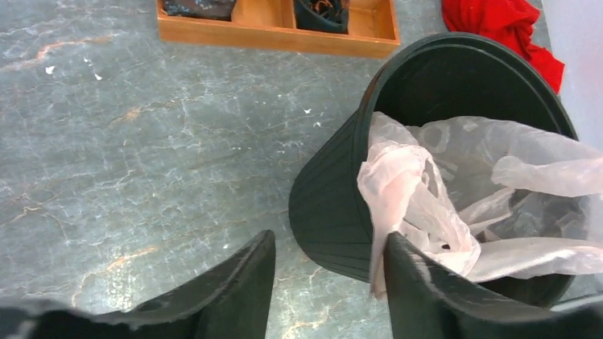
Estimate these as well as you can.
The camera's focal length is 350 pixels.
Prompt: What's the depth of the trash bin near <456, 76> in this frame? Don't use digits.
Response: three hundred thirty millimetres

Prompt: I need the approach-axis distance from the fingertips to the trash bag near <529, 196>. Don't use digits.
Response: eighty-eight millimetres

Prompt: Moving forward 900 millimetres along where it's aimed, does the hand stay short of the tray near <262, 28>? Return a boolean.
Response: false

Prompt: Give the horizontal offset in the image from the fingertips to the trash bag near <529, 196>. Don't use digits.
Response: one hundred fifty-six millimetres to the right

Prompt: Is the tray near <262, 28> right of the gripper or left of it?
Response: left

